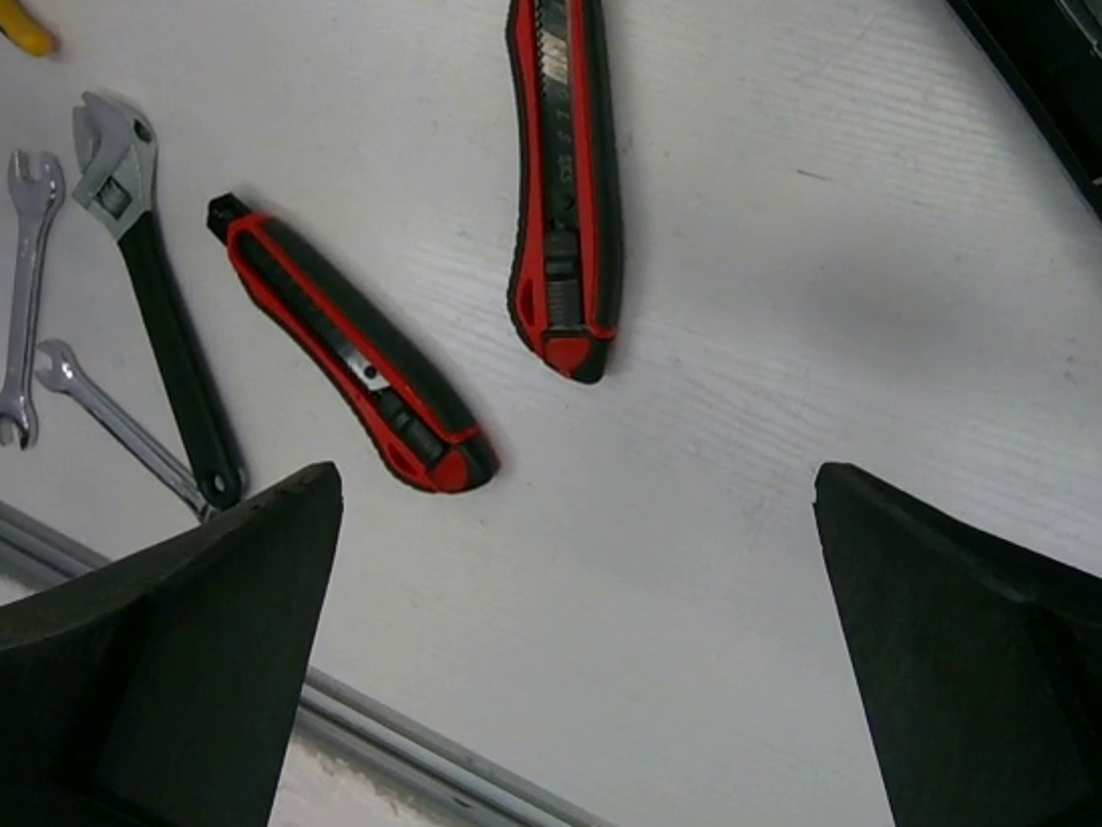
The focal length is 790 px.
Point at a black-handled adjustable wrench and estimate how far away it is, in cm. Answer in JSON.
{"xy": [117, 151], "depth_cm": 33.7}
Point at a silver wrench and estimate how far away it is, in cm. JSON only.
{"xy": [37, 198], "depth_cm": 36.9}
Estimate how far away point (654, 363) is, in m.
0.28
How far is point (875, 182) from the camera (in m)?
0.24
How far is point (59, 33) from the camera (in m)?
0.35
